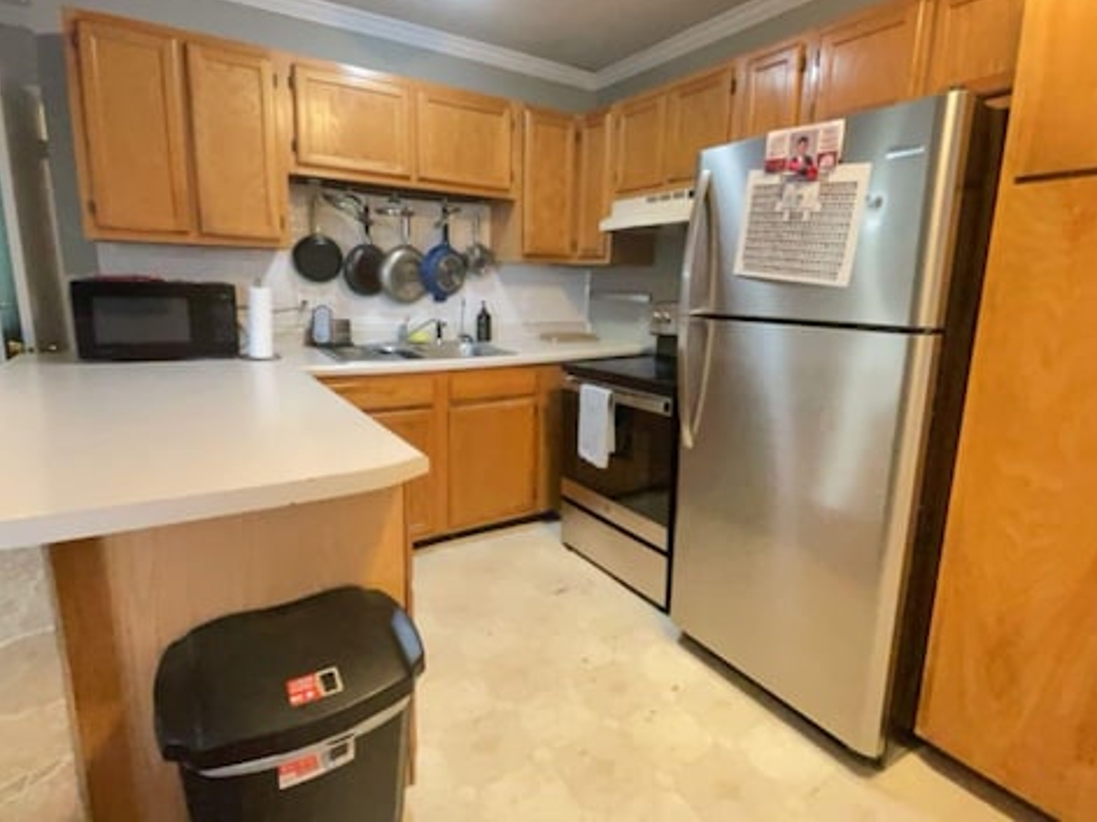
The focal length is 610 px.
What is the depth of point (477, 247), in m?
3.465
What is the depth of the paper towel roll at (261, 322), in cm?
237.1
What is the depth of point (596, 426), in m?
2.639
